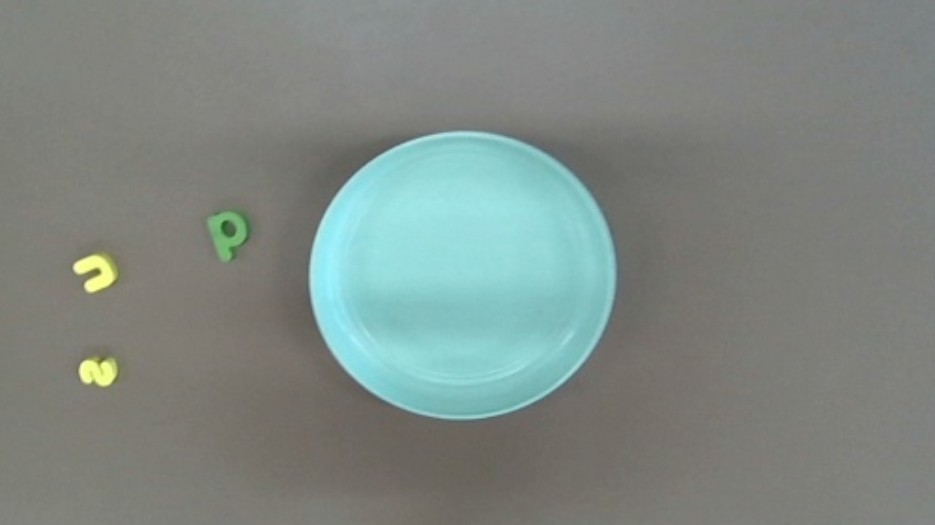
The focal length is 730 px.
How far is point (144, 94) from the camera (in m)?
0.458
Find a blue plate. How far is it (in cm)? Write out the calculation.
Position in the image: (466, 271)
Edge pixels: (311, 275), (616, 275)
Apparent size = 616 - 311 = 305 px
Physical size ~ 19.8 cm
Depth = focal length * physical size / apparent size = 730 * 19.8 / 305 = 47.4 cm
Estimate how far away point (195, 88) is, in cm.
45.6
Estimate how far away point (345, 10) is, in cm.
43.7
